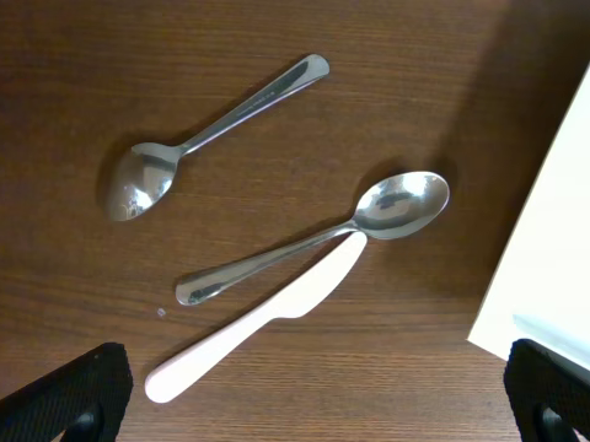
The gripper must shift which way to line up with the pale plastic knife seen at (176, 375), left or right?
left
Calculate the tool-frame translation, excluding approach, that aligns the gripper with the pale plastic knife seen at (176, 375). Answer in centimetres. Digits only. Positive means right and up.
[-10, -13]
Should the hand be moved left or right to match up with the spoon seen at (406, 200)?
right
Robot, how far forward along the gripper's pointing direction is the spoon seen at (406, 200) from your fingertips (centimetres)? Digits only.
19
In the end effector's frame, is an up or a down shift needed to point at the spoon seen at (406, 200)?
down
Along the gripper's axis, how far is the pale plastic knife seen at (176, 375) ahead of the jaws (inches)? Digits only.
5
